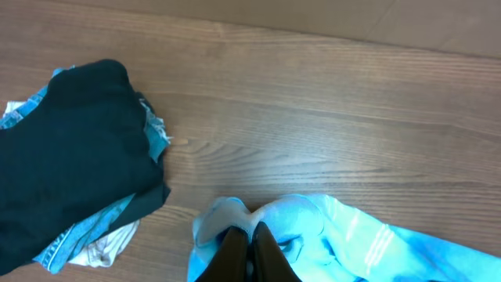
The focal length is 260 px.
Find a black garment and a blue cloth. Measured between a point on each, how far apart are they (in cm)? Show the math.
Black garment: at (77, 163), depth ≈ 28.3 cm
Blue cloth: at (341, 247), depth ≈ 41.6 cm
Difference in the image plane ≈ 37.5 cm
Depth difference = 41.6 − 28.3 = 13.3 cm
Distance = √(difference in the image plane² + depth difference²) = √(37.5² + 13.3²) = 39.8 cm
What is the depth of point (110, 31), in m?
0.52
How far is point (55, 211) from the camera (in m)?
0.28
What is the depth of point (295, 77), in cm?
50.0
